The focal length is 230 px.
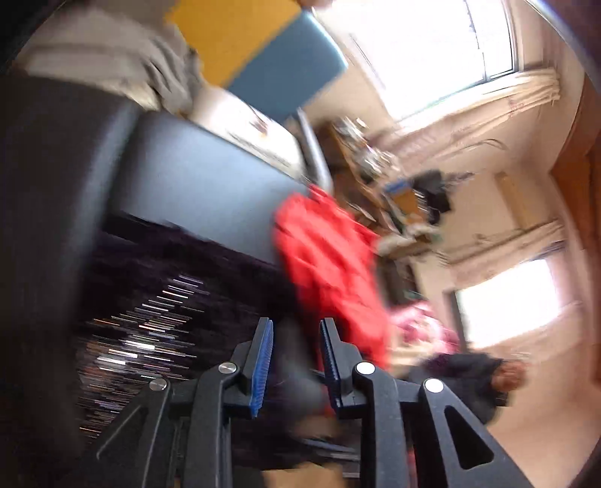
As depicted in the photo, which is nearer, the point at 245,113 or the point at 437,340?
the point at 245,113

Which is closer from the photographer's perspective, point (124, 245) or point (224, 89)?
point (124, 245)

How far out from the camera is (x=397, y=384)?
70 mm

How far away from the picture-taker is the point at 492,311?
2136 mm

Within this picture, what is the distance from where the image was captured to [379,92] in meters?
1.164

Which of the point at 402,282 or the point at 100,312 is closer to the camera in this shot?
the point at 100,312

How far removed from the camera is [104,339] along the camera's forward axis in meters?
0.161

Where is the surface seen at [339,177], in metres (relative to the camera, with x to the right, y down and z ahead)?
(0.257, -0.487, 1.294)

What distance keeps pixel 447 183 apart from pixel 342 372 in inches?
83.01

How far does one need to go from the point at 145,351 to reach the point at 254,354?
187mm

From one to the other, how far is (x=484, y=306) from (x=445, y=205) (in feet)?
4.663

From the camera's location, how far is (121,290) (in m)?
0.192

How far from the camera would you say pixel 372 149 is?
4.359ft

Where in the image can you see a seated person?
(470, 379)

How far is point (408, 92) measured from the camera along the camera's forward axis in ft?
3.837

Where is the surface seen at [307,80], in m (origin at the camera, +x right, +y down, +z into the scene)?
(0.051, -0.787, 0.790)

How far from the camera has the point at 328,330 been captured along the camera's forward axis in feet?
0.340

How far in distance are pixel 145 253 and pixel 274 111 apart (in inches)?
36.97
